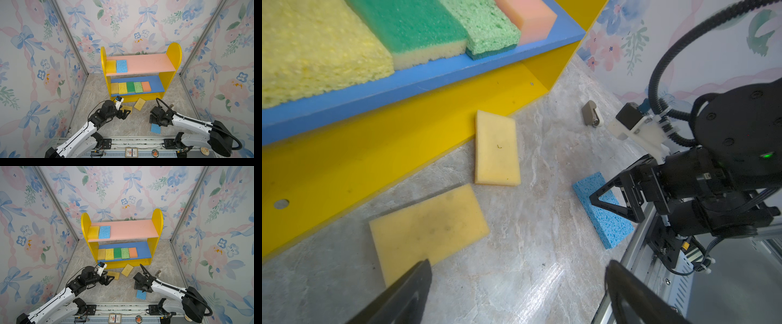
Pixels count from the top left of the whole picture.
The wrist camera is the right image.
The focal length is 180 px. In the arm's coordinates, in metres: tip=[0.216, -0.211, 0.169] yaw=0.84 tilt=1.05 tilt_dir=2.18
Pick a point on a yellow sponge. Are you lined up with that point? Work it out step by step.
Yellow sponge: pixel (427, 227)
Where the gripper would land, going straight down: (468, 279)
Offset right in the picture ~ -0.055 m
Offset up in the picture ~ 0.048 m
Picture right, in the arm's axes = (cos(yaw), sin(yaw)) = (cos(0.84), sin(0.84)) = (0.667, 0.745)
Picture up, in the arm's axes = (-sin(yaw), cos(yaw)) = (-0.745, 0.667)
Move = offset right * picture right + offset up * picture up = -0.055 * (0.667, 0.745) + 0.048 * (-0.745, 0.667) = (-0.072, -0.009) m
New position = tip + move = (0.216, -0.211) + (-0.072, -0.009) = (0.144, -0.220) m
Length of the move = sqrt((-0.072)**2 + (-0.009)**2) = 0.073 m
Lined up (within 0.02 m)? 0.073 >= 0.02, so no
